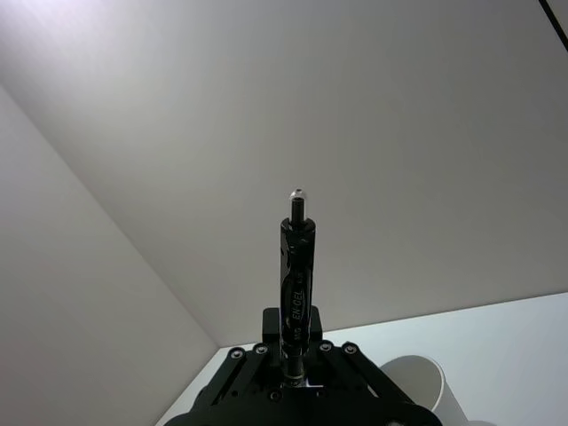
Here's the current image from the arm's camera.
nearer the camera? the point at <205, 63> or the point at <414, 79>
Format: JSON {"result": "point at <414, 79>"}
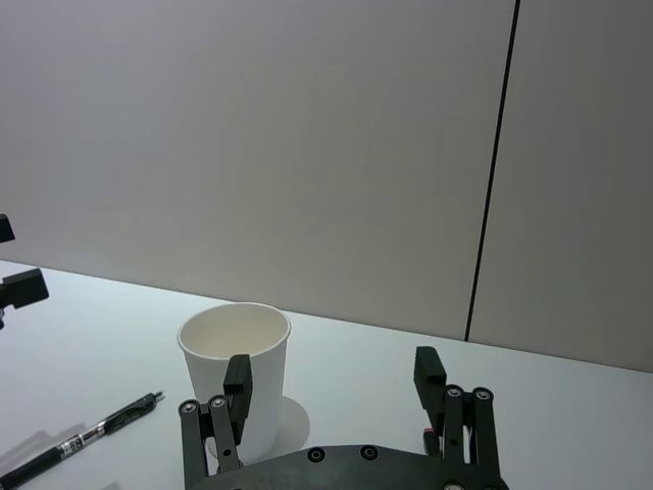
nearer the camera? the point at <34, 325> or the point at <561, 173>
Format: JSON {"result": "point at <561, 173>"}
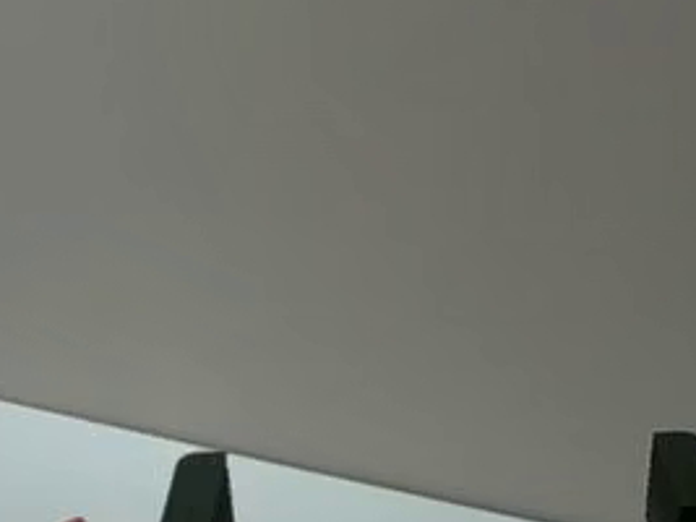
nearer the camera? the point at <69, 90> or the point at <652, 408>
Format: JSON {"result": "point at <652, 408>"}
